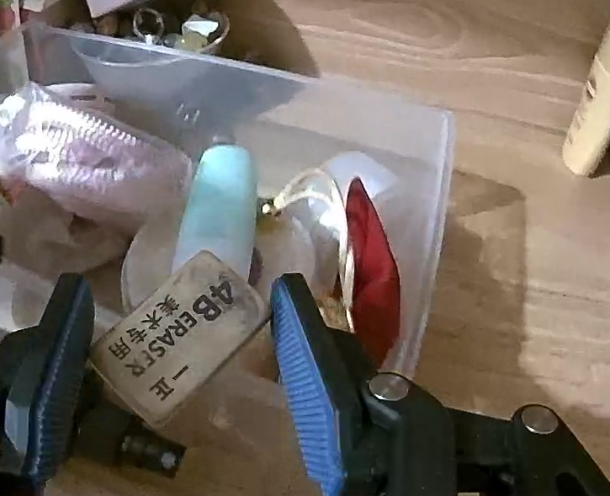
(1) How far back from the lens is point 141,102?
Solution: 30 cm
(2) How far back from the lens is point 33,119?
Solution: 16 cm
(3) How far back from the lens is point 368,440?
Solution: 8 cm
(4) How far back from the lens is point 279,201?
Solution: 18 cm
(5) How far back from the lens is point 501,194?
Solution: 32 cm
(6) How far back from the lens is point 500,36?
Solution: 33 cm
